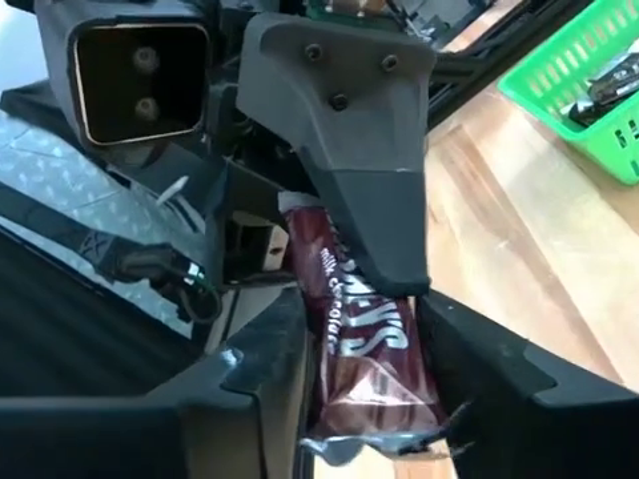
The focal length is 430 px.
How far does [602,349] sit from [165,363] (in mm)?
2471

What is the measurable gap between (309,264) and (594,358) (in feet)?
0.526

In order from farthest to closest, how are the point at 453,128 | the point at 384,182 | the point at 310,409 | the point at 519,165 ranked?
the point at 453,128
the point at 519,165
the point at 384,182
the point at 310,409

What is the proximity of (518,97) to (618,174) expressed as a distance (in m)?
0.078

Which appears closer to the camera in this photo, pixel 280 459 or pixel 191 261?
pixel 280 459

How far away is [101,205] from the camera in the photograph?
2398 millimetres

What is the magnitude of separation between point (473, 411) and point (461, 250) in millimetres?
245

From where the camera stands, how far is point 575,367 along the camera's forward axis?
0.217ft

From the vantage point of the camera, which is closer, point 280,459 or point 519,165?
point 280,459

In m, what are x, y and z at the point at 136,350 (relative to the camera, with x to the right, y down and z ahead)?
(-0.957, 0.581, 2.291)

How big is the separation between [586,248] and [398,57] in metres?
0.173

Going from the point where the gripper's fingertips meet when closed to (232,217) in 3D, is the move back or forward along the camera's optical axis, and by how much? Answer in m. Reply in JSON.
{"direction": "forward", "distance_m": 0.055}

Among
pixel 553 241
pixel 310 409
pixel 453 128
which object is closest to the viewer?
pixel 310 409

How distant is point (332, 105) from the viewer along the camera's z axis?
12.4 cm

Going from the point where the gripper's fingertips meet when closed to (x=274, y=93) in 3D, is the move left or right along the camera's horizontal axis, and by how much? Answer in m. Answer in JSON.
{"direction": "left", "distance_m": 0.026}

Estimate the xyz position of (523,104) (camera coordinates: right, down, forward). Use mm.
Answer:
(127, -84, 265)

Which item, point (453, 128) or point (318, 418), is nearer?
point (318, 418)

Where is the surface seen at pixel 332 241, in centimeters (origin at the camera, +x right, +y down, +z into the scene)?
(0.3, 0.0, 11.5)

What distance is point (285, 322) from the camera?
83mm

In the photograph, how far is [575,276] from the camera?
0.228m

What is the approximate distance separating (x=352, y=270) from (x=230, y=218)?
7.5 cm

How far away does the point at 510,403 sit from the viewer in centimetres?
6.4

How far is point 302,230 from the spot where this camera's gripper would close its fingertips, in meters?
0.030

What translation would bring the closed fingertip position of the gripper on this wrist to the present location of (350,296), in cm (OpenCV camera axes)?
(-0.6, -0.4, -0.8)

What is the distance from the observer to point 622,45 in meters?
0.278

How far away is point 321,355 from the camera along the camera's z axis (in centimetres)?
9.4

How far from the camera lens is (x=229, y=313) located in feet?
9.092
